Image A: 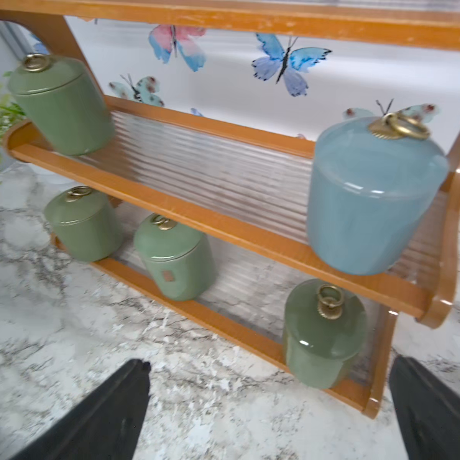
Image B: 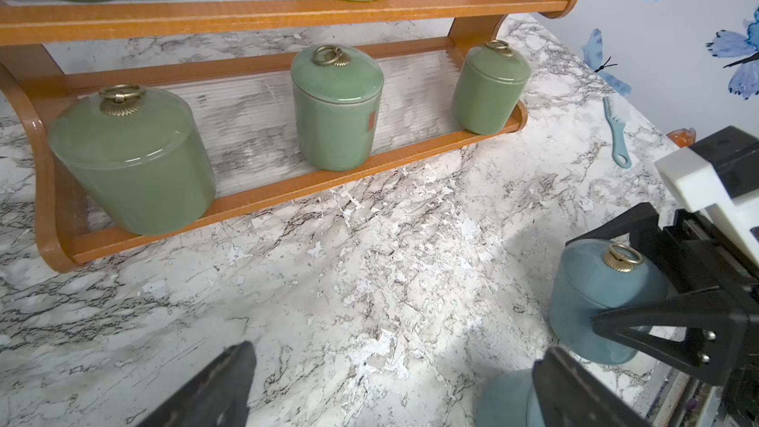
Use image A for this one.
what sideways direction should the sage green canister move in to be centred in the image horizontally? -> right
